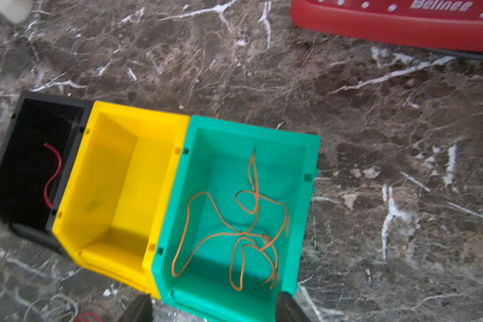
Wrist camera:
If air were blown at the red polka-dot toaster from the outside inward toward the photo's middle, which way would the red polka-dot toaster be pushed, left or right?
[A] right
[B] left
-> B
Would someone who claims the black plastic bin @ (49,119) lies left of the image centre be mistaken?
[A] yes
[B] no
-> B
